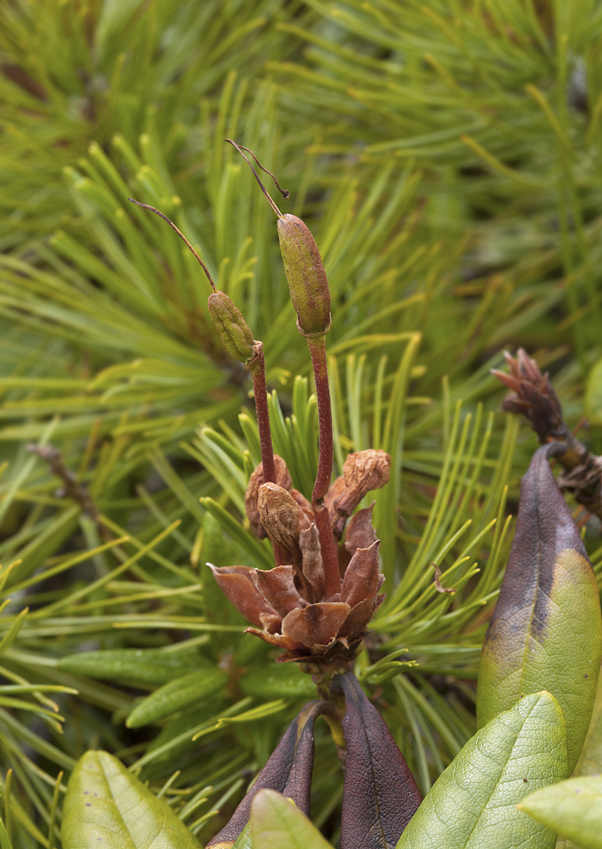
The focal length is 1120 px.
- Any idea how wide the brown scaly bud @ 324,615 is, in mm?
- 24 mm or so.
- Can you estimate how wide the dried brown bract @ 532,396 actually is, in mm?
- That'd be about 7 mm.
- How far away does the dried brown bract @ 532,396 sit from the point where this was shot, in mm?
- Close to 165 mm.
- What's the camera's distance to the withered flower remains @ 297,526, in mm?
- Roughly 138 mm from the viewpoint.
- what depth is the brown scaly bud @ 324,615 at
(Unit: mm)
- About 135 mm.
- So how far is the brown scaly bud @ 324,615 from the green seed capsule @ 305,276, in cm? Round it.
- Roughly 4 cm in a straight line.
